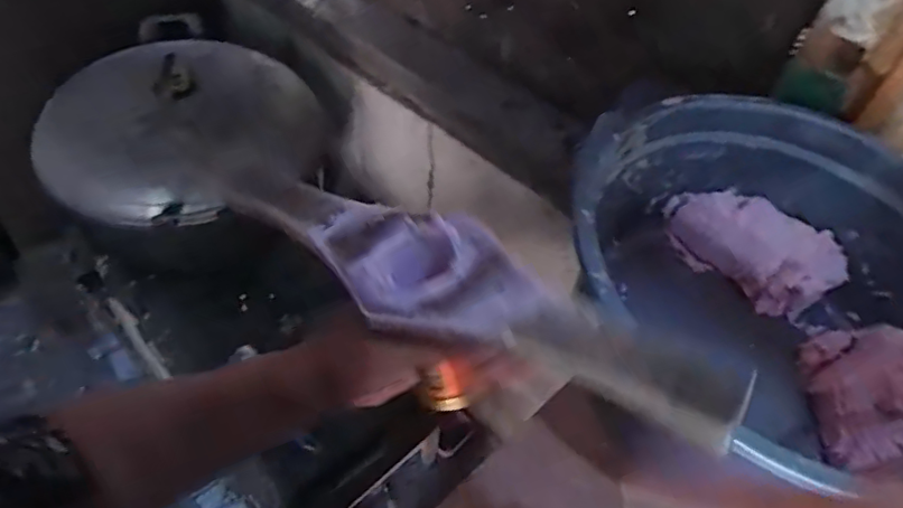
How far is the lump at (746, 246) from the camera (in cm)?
73.8
